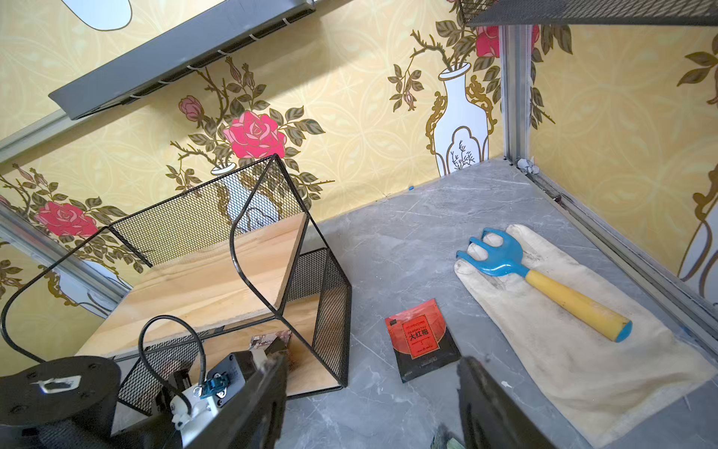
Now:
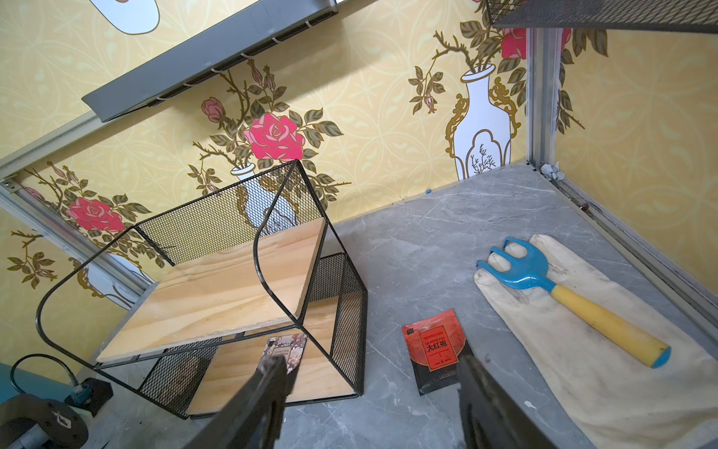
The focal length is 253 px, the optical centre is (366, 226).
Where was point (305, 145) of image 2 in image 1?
[287, 143]
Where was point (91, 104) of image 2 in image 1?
[59, 102]
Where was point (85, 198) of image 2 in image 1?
[55, 201]
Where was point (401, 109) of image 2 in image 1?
[381, 107]
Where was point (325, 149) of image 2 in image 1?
[308, 148]
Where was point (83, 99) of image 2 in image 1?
[50, 96]
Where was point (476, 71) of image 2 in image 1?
[452, 69]
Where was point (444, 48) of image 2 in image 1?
[421, 47]
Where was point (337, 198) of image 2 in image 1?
[321, 196]
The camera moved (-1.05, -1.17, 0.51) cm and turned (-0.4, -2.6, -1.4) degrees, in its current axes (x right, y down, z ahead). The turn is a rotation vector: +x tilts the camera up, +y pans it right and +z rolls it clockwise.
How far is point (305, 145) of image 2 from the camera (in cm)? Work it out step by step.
In image 1: (287, 143)
Lens distortion: small
With the camera's turn undone = (287, 143) rotated by (0.4, 2.6, 1.4) degrees = (301, 140)
Shift in y = 140 - 145 = -5 px, too small to triangulate
Depth by eye ~ 57.3 cm
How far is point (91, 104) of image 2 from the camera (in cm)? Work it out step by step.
In image 1: (59, 102)
Lens distortion: small, but non-square pixels can throw off triangulation
Depth by eye ~ 37.4 cm
